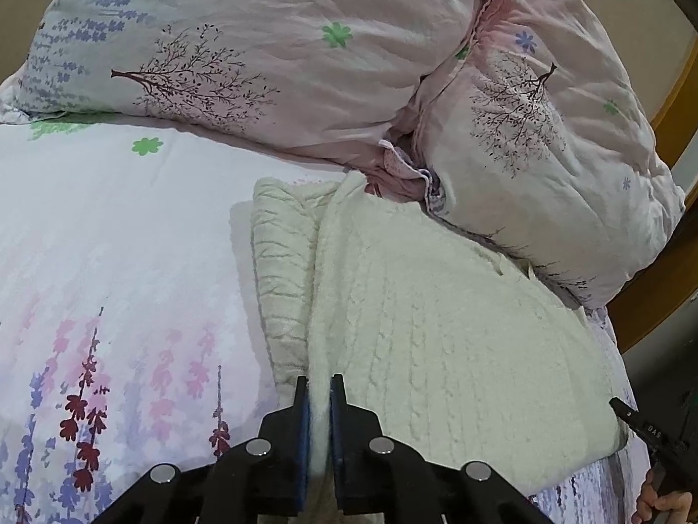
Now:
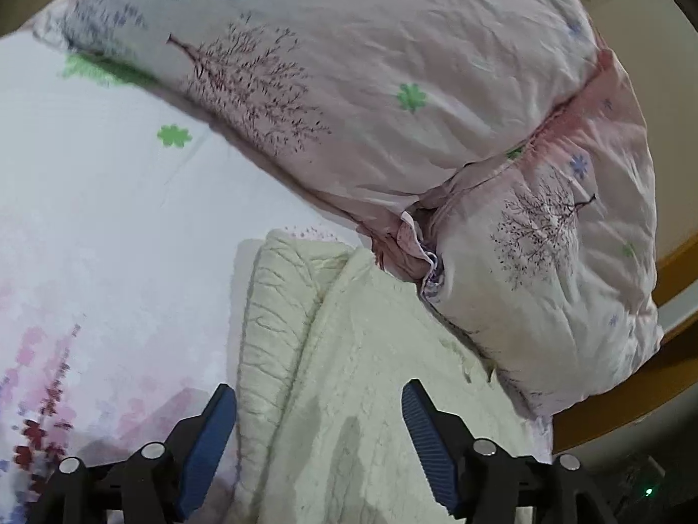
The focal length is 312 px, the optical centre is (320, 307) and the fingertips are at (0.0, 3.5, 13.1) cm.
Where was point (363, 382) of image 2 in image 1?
[381, 275]
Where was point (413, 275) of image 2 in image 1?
[415, 197]
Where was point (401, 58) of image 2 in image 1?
[312, 7]
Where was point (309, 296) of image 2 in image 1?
[307, 224]
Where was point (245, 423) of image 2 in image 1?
[274, 349]
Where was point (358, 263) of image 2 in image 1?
[348, 187]
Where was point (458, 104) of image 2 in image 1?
[383, 25]
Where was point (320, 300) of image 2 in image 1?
[318, 225]
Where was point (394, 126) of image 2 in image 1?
[333, 64]
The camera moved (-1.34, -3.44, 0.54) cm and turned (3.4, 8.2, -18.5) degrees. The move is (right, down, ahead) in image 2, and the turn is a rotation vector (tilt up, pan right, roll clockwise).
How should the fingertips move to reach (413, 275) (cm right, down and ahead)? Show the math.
Match in image 1: (415, 197)
Lens distortion: too large to triangulate
Estimated depth ≈ 30.8 cm
Right of the camera ≈ 9.5 cm
Down from the camera ≈ -3.3 cm
Offset = (right, down, depth) − fingertips = (9.5, -3.3, 30.8) − (0.0, 3.5, 13.1) = (9.5, -6.8, 17.7) cm
Would closing now pinch that exact spot? no
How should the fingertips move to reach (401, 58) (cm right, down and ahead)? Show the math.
Match in image 1: (312, 7)
Lens distortion: too large to triangulate
Estimated depth ≈ 15.6 cm
Right of the camera ≈ 5.4 cm
Down from the camera ≈ -16.9 cm
Offset = (right, down, depth) − fingertips = (5.4, -16.9, 15.6) − (0.0, 3.5, 13.1) = (5.4, -20.4, 2.5) cm
Would closing now pinch that exact spot? no
